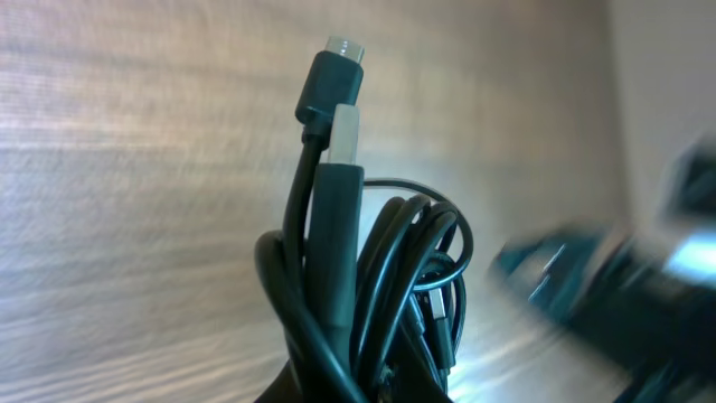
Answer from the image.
* **the spot at pixel (543, 299) distance to camera:** 19.8cm
* **the spot at pixel (286, 36) depth value:** 29.3cm
* **the spot at pixel (144, 59) to the spot at pixel (124, 53) dist:** 1.1cm
* **viewer distance to the spot at pixel (297, 55):** 29.7cm
* **camera-to-spot at pixel (289, 22) distance:** 29.5cm
* **the spot at pixel (144, 59) depth (from camera):** 23.2cm
